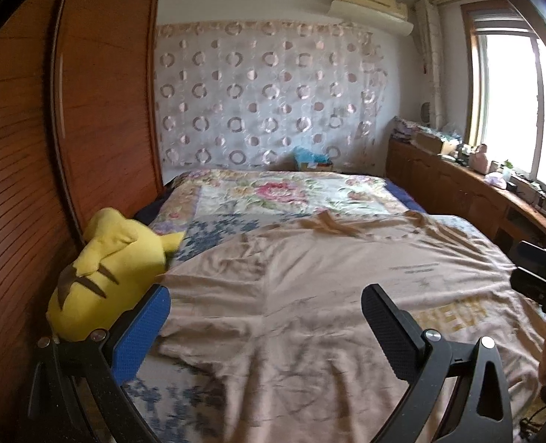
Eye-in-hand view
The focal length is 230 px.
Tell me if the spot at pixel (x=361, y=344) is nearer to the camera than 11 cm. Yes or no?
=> no
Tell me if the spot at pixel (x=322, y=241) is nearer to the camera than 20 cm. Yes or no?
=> no
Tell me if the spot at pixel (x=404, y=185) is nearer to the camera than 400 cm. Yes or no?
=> yes
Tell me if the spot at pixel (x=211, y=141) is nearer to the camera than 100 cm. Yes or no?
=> no
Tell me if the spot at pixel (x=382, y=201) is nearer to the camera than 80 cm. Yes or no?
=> no
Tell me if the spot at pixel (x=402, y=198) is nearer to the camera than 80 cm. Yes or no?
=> no
